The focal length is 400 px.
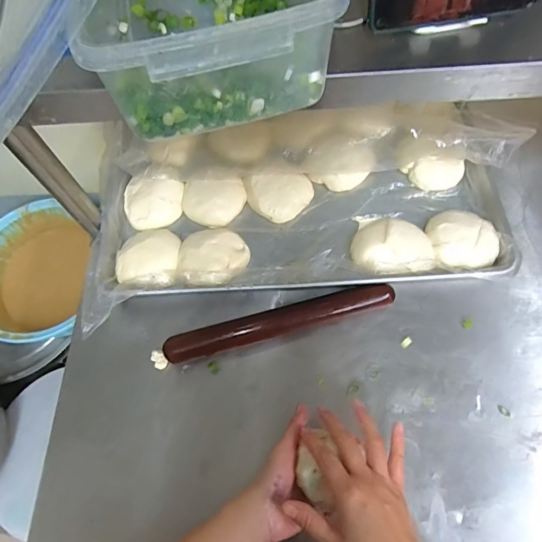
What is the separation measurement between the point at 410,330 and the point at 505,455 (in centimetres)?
18.5

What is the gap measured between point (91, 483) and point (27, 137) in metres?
0.429

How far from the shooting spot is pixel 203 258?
1.964ft

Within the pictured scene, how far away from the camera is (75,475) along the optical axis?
51.6 cm

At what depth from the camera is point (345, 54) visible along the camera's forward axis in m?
0.410

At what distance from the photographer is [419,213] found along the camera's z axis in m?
0.644

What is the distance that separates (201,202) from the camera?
65.8cm

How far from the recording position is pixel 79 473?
518mm

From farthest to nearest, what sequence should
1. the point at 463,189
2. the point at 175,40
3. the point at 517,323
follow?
1. the point at 463,189
2. the point at 517,323
3. the point at 175,40

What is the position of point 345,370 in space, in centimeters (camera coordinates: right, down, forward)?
(10.2, 13.6, 55.1)

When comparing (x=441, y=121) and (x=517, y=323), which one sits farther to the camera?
(x=441, y=121)

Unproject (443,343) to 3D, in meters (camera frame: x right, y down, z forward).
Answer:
(0.241, 0.101, 0.561)

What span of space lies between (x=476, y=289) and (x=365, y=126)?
33.5 centimetres

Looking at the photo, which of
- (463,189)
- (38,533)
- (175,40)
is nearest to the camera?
(175,40)

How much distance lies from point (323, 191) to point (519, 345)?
36.9cm

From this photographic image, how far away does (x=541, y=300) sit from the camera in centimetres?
58.4

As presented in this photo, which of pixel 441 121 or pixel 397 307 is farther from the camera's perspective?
pixel 441 121

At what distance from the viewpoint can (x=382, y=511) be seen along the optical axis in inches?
14.02

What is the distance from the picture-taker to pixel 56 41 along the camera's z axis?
276mm

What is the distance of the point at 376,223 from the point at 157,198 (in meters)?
0.357

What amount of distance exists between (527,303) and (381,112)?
0.395 metres

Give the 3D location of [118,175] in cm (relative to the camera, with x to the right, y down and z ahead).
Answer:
(-25.8, -16.1, 68.0)

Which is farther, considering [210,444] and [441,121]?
[441,121]
